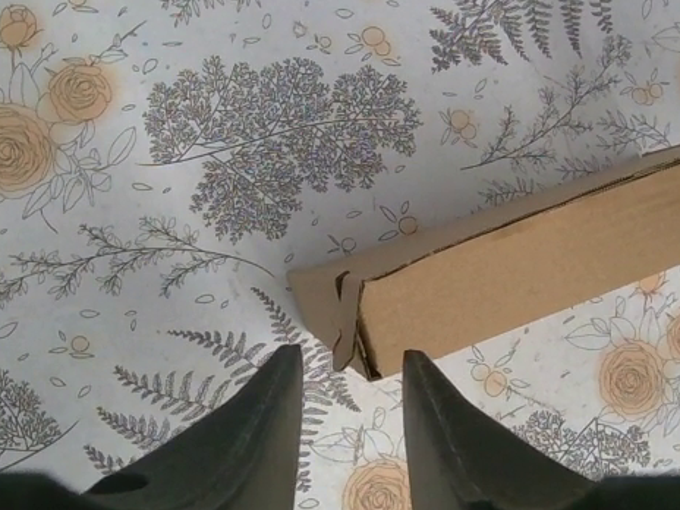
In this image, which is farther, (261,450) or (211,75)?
(211,75)

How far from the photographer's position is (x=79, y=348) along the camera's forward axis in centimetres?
28.7

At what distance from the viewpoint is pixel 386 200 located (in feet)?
1.03

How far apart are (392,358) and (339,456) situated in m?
0.15

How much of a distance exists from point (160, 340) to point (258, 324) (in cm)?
4.5

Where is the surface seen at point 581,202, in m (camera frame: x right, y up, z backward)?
(0.070, 0.015, -0.179)

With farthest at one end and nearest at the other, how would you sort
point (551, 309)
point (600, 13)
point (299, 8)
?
point (600, 13)
point (299, 8)
point (551, 309)

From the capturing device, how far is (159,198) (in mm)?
297

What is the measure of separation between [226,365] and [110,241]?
0.08m

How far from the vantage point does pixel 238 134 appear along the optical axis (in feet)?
1.00

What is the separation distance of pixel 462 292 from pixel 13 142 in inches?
8.75

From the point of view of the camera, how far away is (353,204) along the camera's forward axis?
311 mm

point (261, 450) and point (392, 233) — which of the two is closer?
point (261, 450)

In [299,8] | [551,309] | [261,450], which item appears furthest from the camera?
[299,8]

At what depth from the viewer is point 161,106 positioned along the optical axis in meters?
0.30

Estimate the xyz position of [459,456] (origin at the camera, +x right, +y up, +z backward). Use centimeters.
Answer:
(1.6, -2.7, -8.2)

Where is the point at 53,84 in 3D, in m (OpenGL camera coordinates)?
(-0.130, 0.077, -0.294)

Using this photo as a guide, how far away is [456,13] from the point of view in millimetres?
327

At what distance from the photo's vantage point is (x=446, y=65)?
32.4cm

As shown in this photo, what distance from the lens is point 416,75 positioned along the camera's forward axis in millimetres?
321

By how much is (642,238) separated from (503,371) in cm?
14.6

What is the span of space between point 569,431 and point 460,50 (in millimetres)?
205
